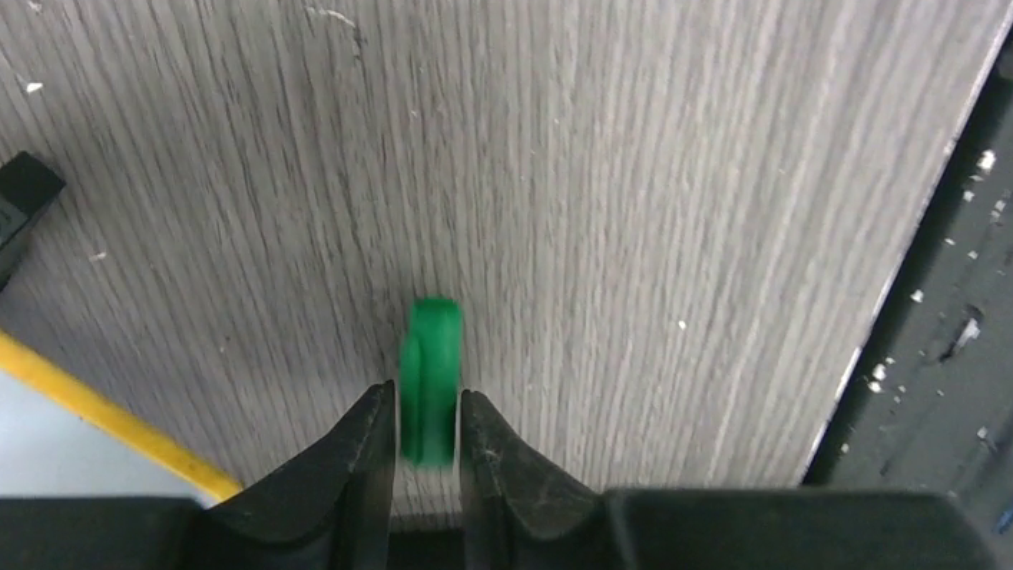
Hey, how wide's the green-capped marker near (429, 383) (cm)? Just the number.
1.3
